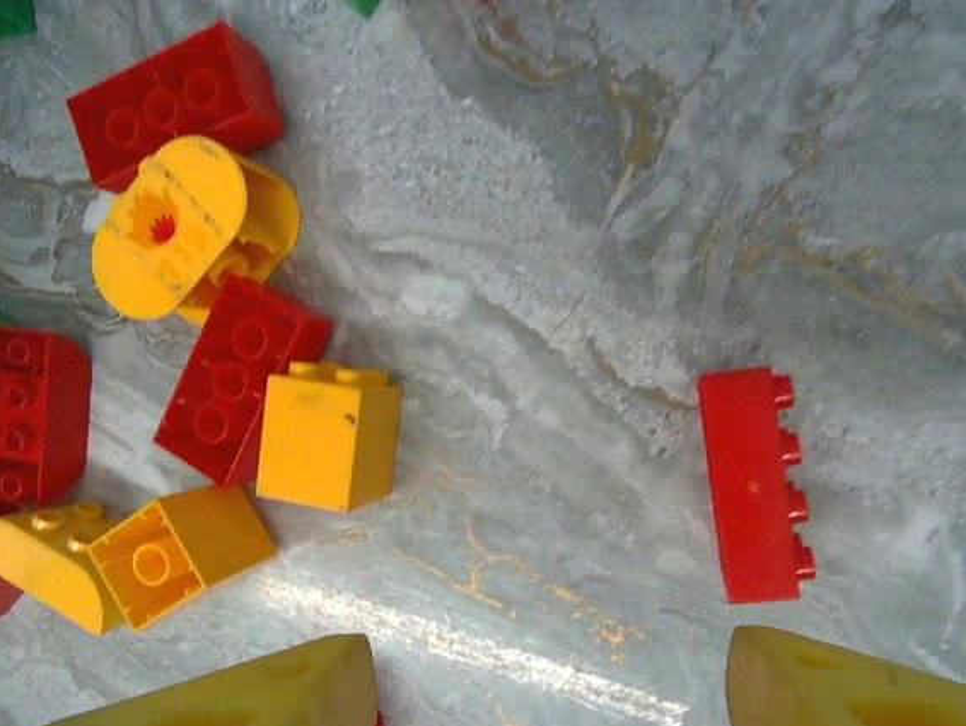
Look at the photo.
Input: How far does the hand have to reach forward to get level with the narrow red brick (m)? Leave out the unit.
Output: 0.083
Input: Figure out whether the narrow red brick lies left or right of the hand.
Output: right
